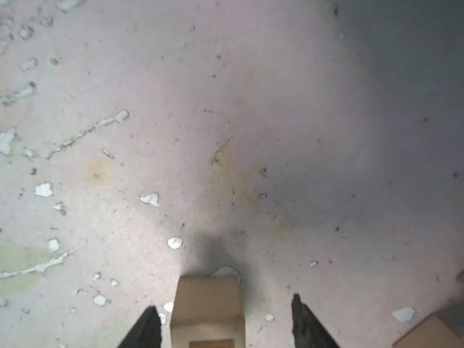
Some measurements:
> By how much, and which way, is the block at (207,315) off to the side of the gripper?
left: 0.6 centimetres
